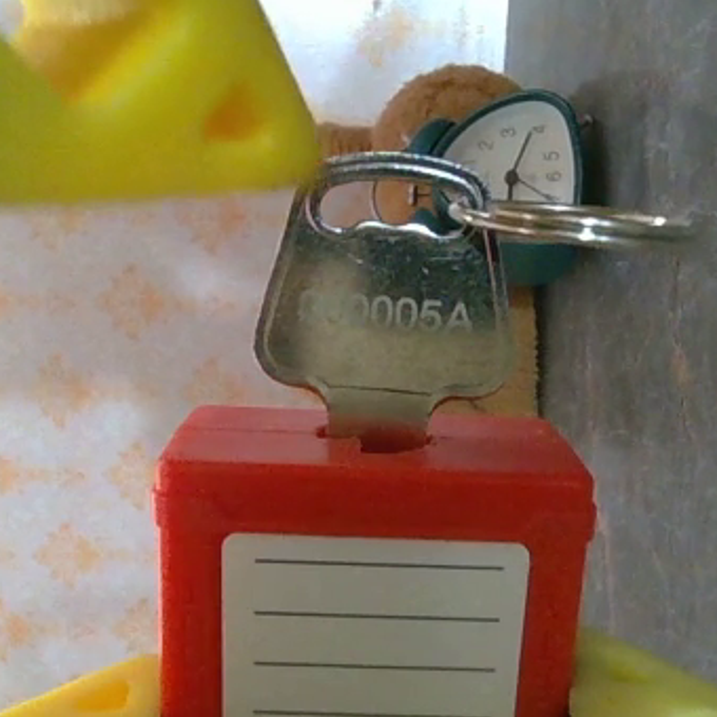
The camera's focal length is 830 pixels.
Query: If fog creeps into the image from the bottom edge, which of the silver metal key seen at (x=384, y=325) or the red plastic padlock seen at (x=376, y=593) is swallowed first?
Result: the red plastic padlock
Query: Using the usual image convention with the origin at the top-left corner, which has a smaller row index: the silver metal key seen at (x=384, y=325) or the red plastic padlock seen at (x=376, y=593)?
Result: the silver metal key
